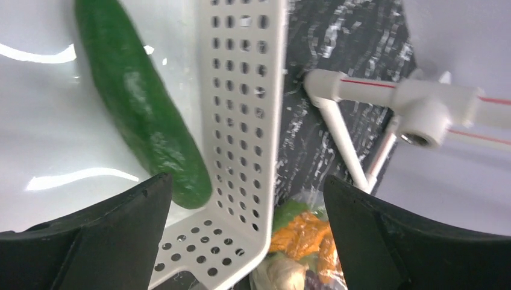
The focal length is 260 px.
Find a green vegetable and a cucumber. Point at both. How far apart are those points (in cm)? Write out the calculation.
Green vegetable: at (293, 208), depth ≈ 35.4 cm
Cucumber: at (144, 112), depth ≈ 15.6 cm
Gap in the image plane ≈ 16.0 cm
Depth gap = 35.4 − 15.6 = 19.8 cm
Distance = √(gap in the image plane² + depth gap²) = √(16.0² + 19.8²) = 25.5 cm
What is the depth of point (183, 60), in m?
0.20
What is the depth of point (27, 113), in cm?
14.8
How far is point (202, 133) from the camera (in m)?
0.24
